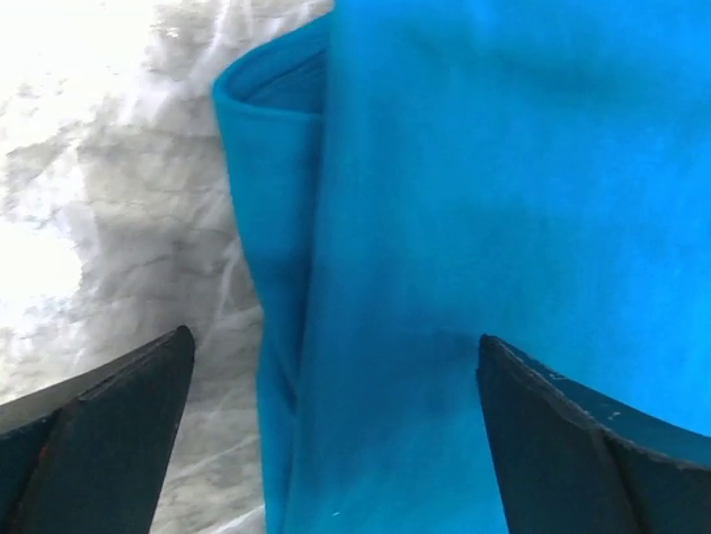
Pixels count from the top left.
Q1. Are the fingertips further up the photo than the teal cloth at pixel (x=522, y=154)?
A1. no

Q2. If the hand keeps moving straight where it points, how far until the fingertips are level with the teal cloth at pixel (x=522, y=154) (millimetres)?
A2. 38

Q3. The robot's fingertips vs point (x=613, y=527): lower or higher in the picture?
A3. higher

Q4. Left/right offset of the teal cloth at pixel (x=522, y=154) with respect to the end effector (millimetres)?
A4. 53 right

